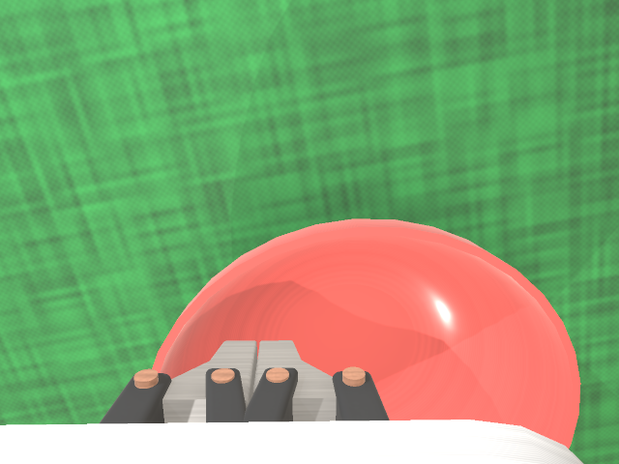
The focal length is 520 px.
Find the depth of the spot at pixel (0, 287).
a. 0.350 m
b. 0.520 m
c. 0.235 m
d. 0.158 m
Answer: c
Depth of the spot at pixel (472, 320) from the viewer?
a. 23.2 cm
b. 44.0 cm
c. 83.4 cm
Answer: a
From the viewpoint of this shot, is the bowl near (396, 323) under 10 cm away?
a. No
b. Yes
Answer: a
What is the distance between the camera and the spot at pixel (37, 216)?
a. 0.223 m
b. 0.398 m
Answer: a
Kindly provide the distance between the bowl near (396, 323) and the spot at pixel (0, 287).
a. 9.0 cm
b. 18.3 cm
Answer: b
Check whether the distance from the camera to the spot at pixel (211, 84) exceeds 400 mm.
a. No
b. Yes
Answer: a
